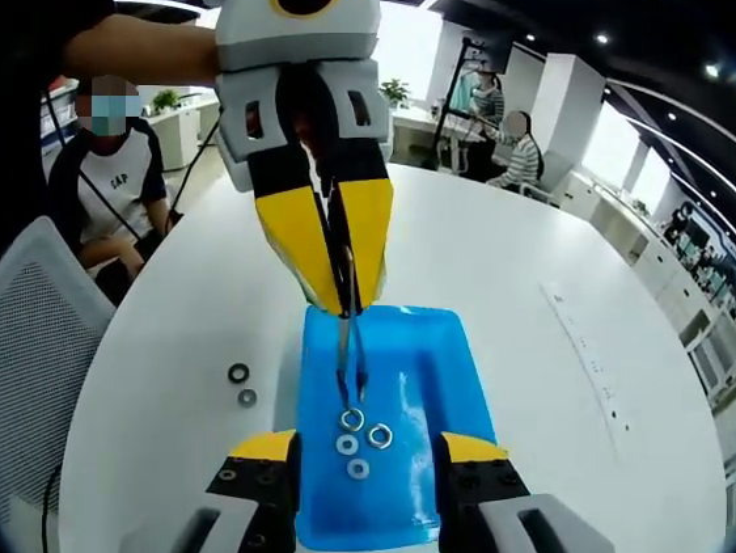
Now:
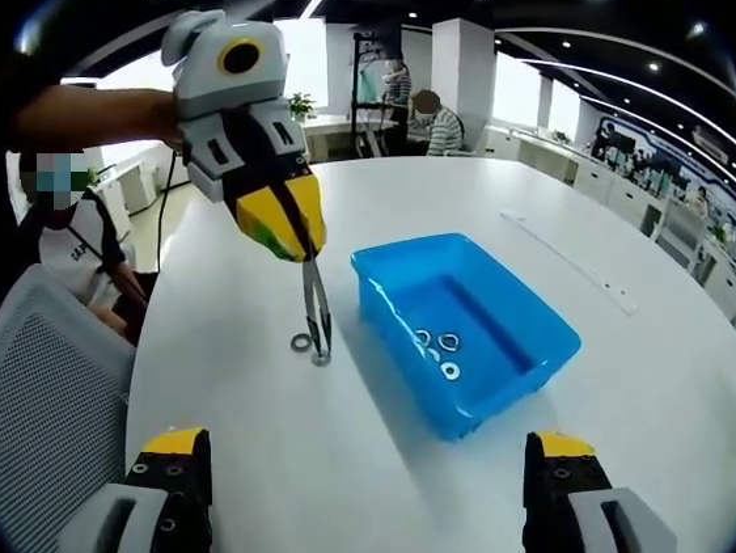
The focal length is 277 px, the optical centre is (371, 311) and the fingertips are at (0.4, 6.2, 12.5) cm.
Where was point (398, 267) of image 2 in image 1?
[380, 329]
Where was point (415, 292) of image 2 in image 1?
[385, 360]
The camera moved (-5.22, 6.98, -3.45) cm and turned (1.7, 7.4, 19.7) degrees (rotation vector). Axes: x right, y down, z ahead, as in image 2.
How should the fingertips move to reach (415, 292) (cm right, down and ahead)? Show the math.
Same point in image 1: (385, 360)
Lens distortion: small
With the camera's turn undone = (385, 360) rotated by (-1.7, -7.4, -19.7) degrees = (367, 367)
Shift in y = 367 - 292 = 75 px
Pixels from centre = 367 - 311 = 56 px
Depth = (focal length · move down - pixels from centre · move ahead) / shift = (277 · 6.98 - 56 · (-3.45)) / 75 = (1933.46 - (-193.2)) / 75 = 2126.66 / 75 = 28.4 cm
Right of the camera = (x - centre x) · depth / focal length = (415 - 371) · 28.4 / 277 = 4.5 cm
Down from the camera = (y - centre y) · depth / focal length = (292 - 311) · 28.4 / 277 = -1.9 cm
Offset = (right, down, depth) - fingertips = (4.5, -1.9, 28.4) - (0.4, 6.2, 12.5) = (4.1, -8.1, 15.9) cm
Would closing now pinch that exact spot? no
